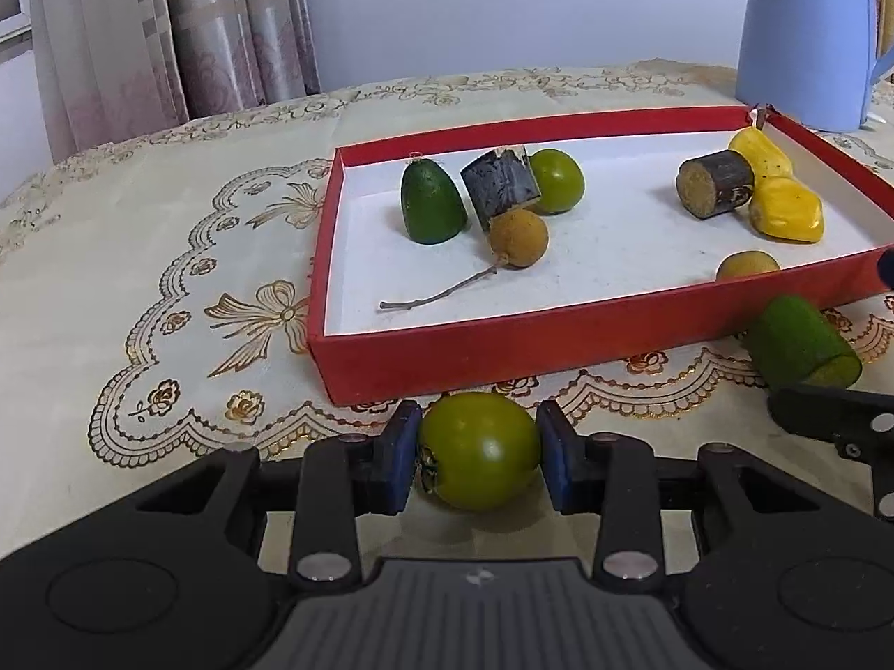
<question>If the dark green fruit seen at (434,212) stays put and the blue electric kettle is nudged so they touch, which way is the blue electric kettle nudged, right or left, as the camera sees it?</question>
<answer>Left.</answer>
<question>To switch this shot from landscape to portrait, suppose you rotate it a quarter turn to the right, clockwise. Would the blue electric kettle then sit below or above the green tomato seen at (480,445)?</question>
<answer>Below.</answer>
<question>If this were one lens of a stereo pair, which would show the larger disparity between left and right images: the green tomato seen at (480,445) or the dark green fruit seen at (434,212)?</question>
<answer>The green tomato.</answer>
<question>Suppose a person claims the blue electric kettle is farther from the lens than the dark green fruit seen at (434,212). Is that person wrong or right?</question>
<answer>Right.</answer>
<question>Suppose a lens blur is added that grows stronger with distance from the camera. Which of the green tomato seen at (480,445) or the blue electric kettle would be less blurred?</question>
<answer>The green tomato.</answer>
